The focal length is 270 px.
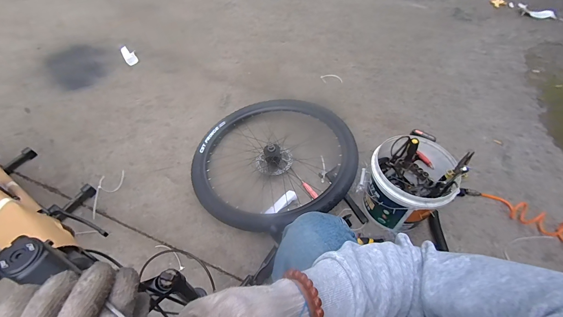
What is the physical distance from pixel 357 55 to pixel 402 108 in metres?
0.506

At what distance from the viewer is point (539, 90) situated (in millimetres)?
1530

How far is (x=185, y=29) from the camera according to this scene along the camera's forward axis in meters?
1.943

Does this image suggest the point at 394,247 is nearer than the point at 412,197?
Yes

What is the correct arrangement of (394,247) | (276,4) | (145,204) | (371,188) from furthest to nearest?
(276,4)
(145,204)
(371,188)
(394,247)

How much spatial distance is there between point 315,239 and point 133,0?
2579 mm

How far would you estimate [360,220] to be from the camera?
103.4cm

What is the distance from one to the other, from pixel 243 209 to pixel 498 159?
1.151m

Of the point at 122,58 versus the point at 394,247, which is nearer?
the point at 394,247

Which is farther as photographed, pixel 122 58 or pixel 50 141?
pixel 122 58

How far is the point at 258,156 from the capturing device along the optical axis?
1.172 m

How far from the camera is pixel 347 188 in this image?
971 millimetres

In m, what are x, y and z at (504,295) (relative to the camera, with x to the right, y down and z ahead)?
(0.202, 0.124, 0.249)

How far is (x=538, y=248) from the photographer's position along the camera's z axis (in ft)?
3.223

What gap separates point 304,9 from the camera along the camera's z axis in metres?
2.073

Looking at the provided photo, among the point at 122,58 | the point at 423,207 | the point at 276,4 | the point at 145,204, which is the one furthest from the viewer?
the point at 276,4

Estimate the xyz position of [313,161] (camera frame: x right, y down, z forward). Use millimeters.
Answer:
(130, 13, 1135)

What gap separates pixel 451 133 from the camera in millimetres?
1359

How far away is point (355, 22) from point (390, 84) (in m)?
0.810

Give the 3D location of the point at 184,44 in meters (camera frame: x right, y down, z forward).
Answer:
(-0.640, -0.750, 1.808)

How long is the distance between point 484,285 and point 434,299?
54mm

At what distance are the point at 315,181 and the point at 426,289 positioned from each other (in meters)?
0.835

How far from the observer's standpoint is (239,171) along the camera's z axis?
1.138 meters
